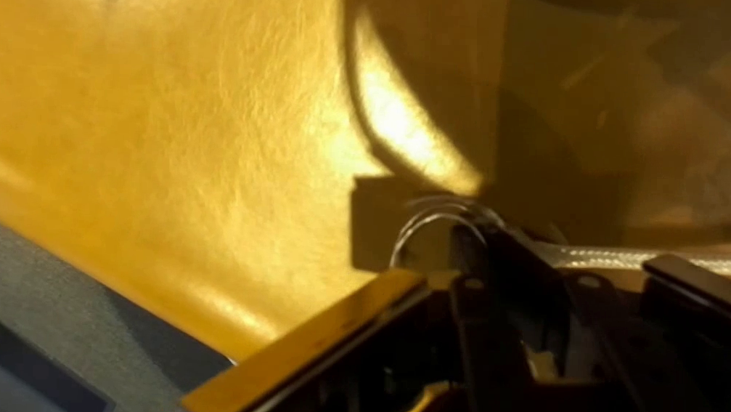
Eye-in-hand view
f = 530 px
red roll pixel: No red roll visible
camera range to the tan seat at (206, 164): 185 mm
depth of pixel (356, 16): 150 mm
